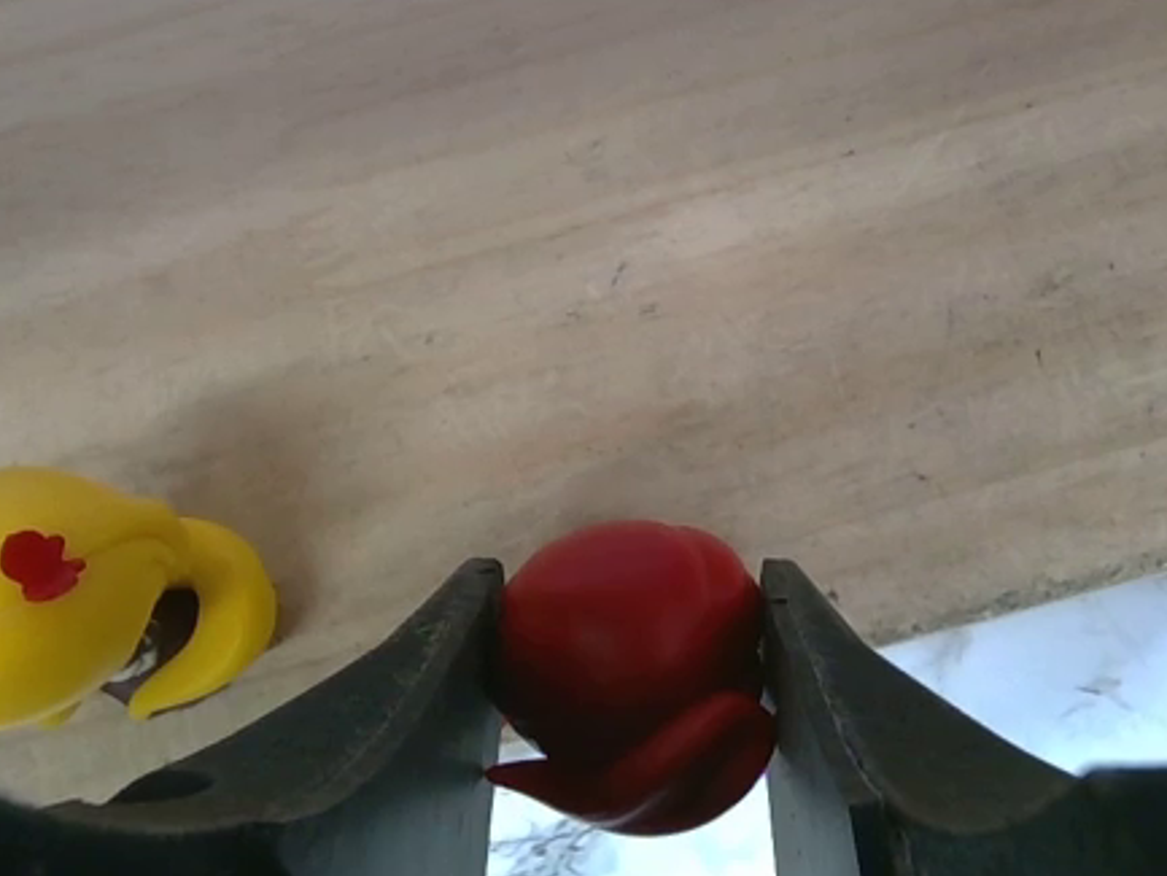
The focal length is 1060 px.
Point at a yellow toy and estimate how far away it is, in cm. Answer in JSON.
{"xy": [12, 594], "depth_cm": 12.3}
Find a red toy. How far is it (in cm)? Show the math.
Location: (629, 669)
Endpoints: (630, 831), (637, 521)
Apparent span = √((637 - 630)² + (831 - 521)²) = 310 px
Physical span ≈ 3.6 cm
Depth = focal length × physical span / apparent span = 1060 × 3.6 / 310 = 12.3 cm
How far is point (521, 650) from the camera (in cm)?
12.6
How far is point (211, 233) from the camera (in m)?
0.193
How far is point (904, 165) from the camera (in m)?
0.185
